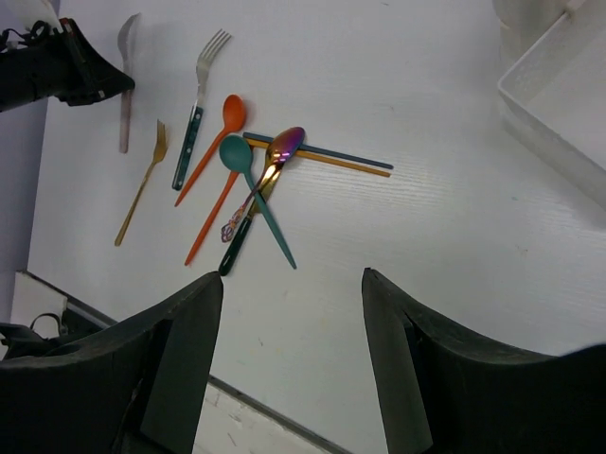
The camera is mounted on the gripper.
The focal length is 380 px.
With the camera's leftward direction counted as positive, is the sideways correction the gripper needs to line up with the black handle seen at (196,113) positive or negative? Answer in JSON.
=> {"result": "positive"}
To slide the black handle away from the centre of the photo, which side of it should I push, left or right? Answer in JSON.
=> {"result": "right"}
